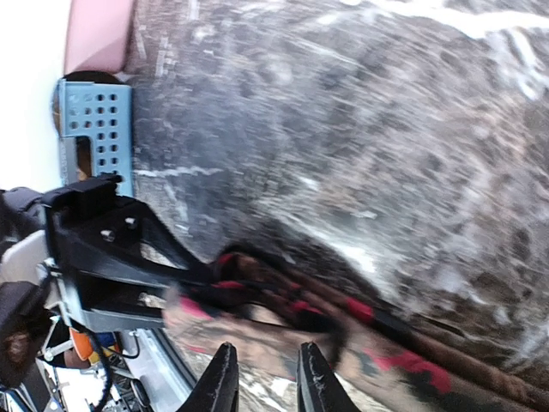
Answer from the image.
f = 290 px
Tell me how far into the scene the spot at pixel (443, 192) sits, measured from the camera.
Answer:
The spot at pixel (443, 192) sits about 8.4cm away.
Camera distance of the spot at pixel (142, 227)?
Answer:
Depth: 17.4cm.
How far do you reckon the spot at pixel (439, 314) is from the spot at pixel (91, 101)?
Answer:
~34.0cm
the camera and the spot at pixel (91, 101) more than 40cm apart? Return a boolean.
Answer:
false
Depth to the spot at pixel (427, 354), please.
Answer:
About 9.0cm.
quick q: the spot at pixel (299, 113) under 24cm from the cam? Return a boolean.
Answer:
true
